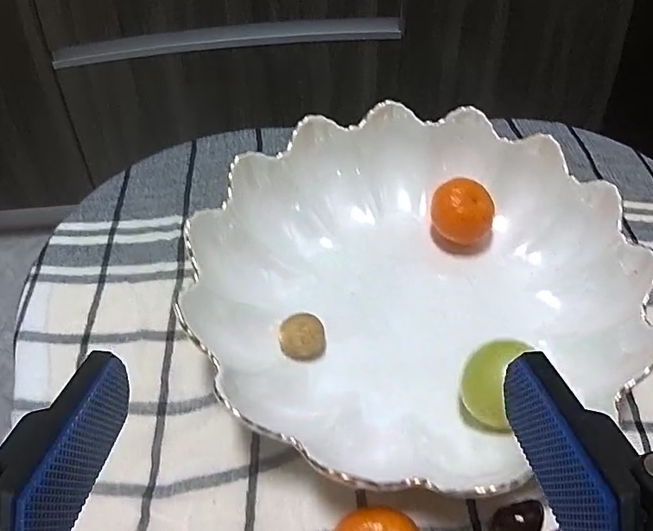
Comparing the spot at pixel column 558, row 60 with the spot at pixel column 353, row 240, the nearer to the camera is the spot at pixel column 353, row 240.
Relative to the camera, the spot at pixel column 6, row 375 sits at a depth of 33.6 inches.
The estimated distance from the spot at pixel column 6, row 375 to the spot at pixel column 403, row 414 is 33.7 inches.
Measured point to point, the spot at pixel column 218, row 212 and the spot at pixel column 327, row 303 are 3.7 inches apart.
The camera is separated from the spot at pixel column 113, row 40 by 29.9 inches.
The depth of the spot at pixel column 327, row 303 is 13.9 inches.
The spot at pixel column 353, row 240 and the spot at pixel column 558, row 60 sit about 27.1 inches from each other.
